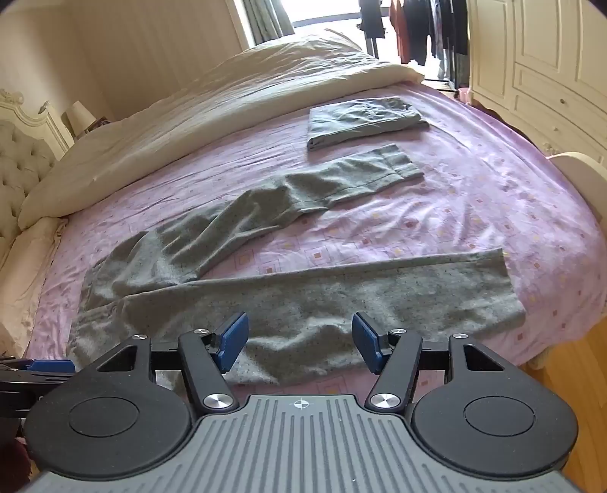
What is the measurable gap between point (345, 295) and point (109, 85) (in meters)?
2.96

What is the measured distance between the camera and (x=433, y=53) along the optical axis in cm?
173.8

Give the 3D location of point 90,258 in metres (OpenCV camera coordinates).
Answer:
(-0.592, 0.012, 0.629)

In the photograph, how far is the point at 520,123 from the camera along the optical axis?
1325 millimetres

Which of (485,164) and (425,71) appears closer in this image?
(485,164)

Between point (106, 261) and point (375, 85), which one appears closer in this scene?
point (106, 261)

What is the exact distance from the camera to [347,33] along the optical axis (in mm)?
2057

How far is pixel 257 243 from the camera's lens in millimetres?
503

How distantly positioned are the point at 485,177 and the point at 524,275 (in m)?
0.24

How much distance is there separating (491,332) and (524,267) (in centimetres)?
13.1

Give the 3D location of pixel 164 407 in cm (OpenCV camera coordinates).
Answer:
(-3.1, 3.5, 5.2)

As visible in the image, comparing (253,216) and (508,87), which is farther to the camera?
(508,87)

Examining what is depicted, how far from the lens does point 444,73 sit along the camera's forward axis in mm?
2023

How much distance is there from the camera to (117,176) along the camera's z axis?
0.83 meters

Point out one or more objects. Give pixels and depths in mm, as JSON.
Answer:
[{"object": "cream duvet", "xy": [213, 113], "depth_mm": 898}]

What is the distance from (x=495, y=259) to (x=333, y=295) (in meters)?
0.25

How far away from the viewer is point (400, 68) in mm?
849

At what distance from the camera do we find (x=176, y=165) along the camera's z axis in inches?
33.09
